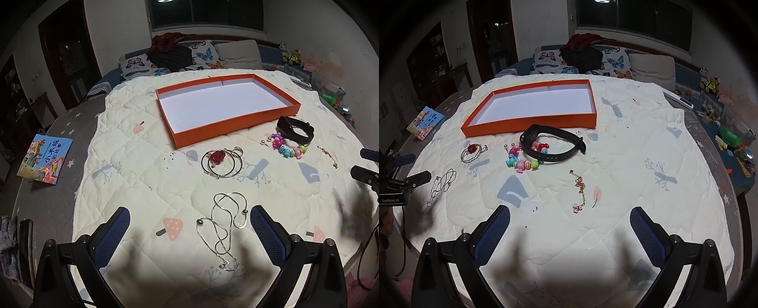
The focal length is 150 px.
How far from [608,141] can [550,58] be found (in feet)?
5.634

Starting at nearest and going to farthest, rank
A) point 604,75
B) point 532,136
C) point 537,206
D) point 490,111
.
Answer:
point 537,206
point 532,136
point 490,111
point 604,75

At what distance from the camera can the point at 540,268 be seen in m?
0.123

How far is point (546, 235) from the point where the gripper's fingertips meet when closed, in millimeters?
53

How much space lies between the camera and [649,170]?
0.196m

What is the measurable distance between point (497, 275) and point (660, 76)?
1.978 meters

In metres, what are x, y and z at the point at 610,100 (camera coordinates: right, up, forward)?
(0.104, 0.161, 0.333)

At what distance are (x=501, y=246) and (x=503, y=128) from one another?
8.38 inches

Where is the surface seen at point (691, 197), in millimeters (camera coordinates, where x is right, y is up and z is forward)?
(187, -52, 160)

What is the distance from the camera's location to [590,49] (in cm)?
123.9

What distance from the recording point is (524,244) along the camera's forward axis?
140 mm

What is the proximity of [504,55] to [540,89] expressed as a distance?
11.245ft

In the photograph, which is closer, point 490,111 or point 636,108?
point 636,108

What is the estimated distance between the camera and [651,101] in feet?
1.110

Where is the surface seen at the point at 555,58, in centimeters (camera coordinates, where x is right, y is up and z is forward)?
(-16.4, 126.0, 140.1)

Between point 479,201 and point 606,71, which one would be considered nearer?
point 479,201

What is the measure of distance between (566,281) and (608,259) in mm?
50

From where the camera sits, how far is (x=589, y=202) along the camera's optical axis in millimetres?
170

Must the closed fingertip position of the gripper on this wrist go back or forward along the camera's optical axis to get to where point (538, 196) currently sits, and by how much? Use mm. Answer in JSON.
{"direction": "forward", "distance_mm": 49}

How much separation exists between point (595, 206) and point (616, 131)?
0.492 ft

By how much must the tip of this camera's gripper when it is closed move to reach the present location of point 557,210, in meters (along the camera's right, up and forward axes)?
(-0.014, -0.019, 0.036)

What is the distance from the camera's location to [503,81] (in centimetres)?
46.2

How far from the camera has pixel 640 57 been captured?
1.185 m

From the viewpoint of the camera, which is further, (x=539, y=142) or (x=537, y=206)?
(x=539, y=142)

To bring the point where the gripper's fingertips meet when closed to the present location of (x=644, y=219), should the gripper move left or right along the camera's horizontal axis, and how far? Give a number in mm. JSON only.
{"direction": "right", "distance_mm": 51}

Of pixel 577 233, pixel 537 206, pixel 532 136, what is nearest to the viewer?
pixel 577 233

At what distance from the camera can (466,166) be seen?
0.713ft
